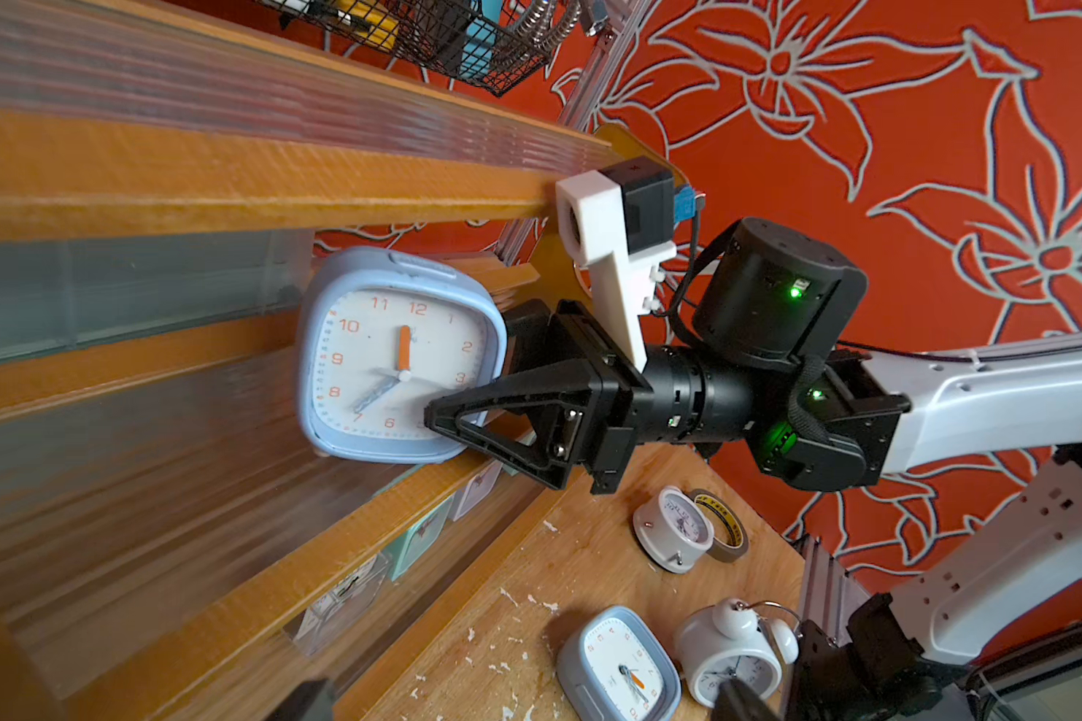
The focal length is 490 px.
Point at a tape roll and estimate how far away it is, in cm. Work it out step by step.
Pixel: (729, 536)
Opposite edges: (709, 492), (733, 561)
Size in the image = sqrt((733 - 709)**2 + (561 - 492)**2) = 73 px
Physical size ~ 10.0 cm
Distance = focal length * physical size / size in the image = 490 * 10.0 / 73 = 67.1 cm
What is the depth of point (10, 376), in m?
0.195
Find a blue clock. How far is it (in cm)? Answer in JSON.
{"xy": [618, 676], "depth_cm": 41.1}
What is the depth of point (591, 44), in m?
0.802
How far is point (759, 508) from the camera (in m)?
0.860
